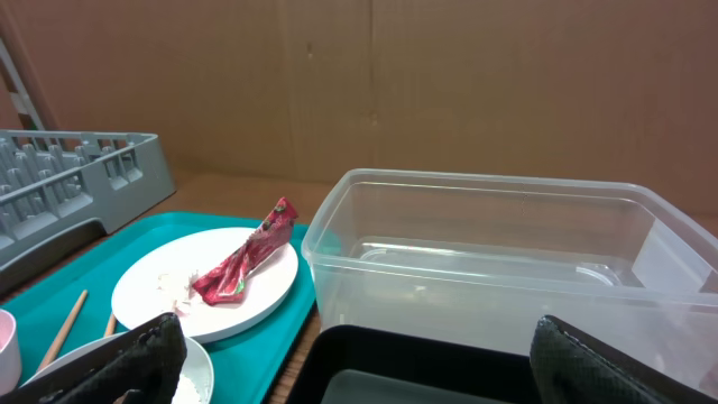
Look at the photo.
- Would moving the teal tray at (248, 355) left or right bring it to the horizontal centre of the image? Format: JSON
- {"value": "right"}
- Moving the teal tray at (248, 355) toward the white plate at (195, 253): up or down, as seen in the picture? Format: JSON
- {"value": "up"}
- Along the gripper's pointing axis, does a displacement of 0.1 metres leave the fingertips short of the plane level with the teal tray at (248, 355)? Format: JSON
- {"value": true}
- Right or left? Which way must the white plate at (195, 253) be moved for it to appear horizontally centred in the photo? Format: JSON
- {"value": "right"}
